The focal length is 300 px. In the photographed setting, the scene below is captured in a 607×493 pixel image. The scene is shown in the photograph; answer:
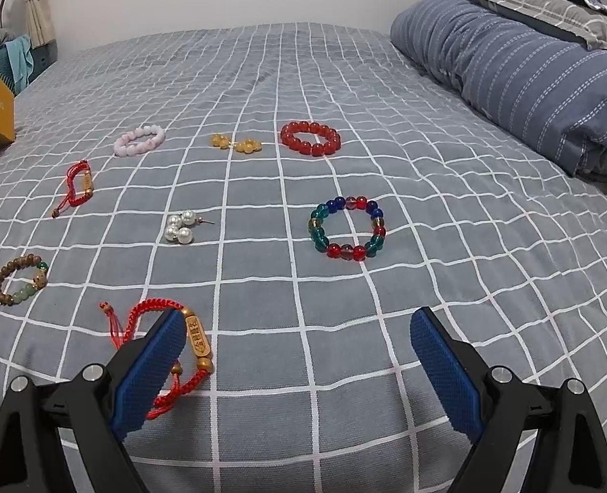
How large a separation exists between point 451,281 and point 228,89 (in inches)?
19.99

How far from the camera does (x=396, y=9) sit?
89.3cm

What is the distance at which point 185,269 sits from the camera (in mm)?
190

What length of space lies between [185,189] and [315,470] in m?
0.233

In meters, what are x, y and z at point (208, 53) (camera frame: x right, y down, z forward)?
(-0.296, -0.593, 0.753)

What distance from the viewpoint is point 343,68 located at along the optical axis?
66.7cm

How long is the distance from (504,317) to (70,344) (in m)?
0.287

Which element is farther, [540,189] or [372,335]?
[540,189]

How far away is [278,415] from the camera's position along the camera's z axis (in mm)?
128

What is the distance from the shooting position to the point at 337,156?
12.05 inches

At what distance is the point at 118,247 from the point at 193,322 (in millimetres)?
98

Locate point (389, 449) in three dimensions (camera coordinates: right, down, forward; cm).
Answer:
(4.1, 9.8, 11.6)

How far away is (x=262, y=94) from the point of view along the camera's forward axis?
1.564 ft

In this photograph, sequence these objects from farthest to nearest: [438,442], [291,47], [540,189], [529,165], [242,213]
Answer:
[291,47] > [529,165] > [540,189] > [242,213] > [438,442]

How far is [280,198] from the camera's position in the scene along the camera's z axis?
0.812 feet

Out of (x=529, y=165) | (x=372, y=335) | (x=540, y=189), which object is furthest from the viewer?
(x=529, y=165)

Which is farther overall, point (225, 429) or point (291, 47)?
point (291, 47)

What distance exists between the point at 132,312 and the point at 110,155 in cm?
23.9

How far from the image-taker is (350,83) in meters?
0.563

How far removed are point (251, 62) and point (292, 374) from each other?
78.3 centimetres

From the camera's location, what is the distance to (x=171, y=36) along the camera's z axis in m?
0.849

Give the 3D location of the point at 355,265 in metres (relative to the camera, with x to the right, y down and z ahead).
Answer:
(0.035, 0.013, 0.204)

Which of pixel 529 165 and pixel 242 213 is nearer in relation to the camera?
pixel 242 213
